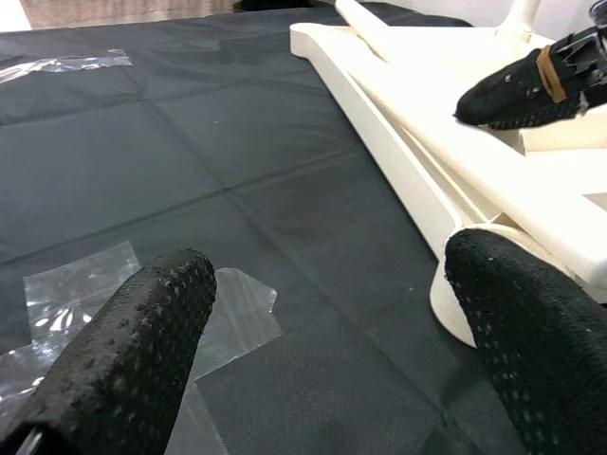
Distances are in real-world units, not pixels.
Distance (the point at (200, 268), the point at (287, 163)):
21.9 centimeters
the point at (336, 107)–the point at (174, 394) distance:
35.9 centimeters
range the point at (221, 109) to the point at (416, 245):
23.2 centimeters
